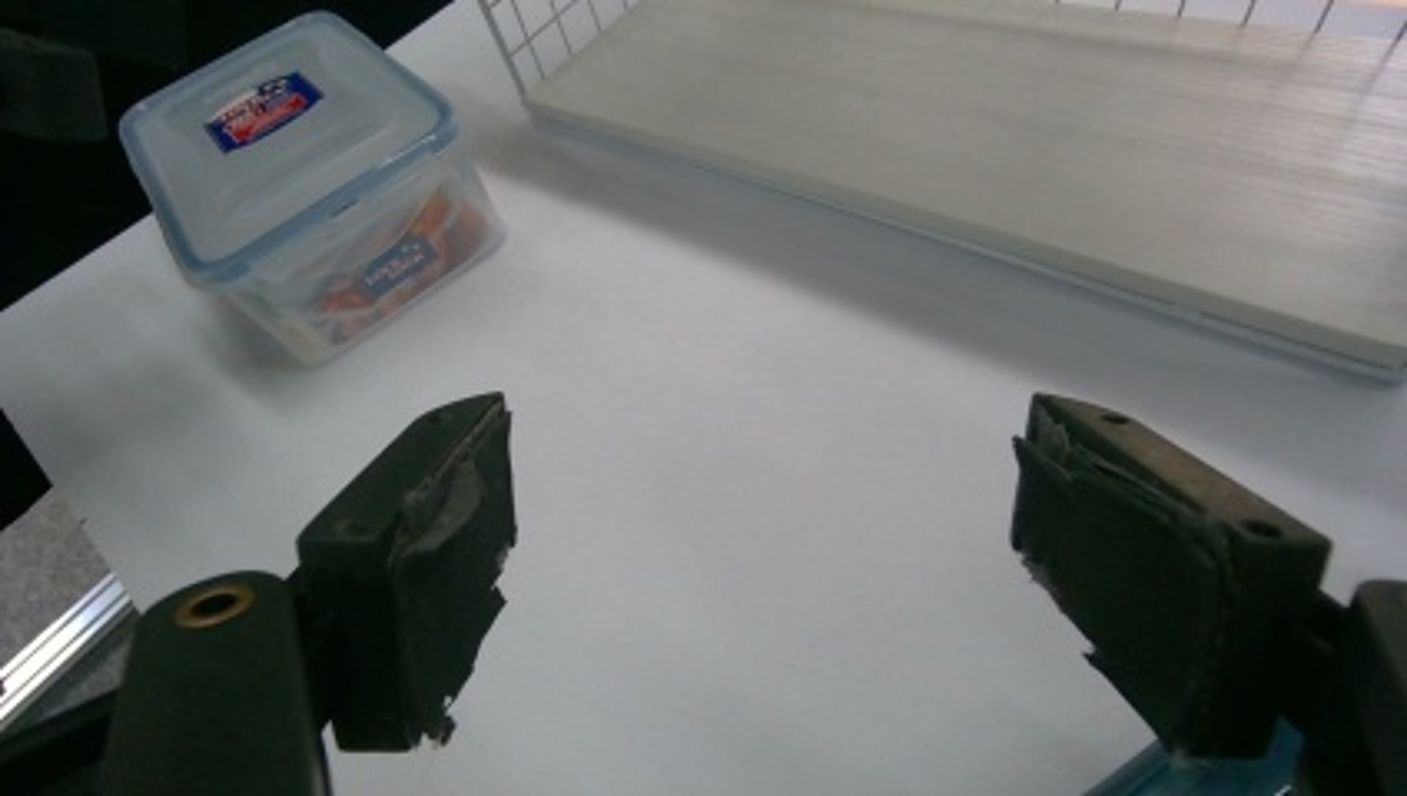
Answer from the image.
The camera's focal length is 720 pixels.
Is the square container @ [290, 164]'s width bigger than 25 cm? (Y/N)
N

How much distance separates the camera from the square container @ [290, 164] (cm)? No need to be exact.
I'd say 30 cm.

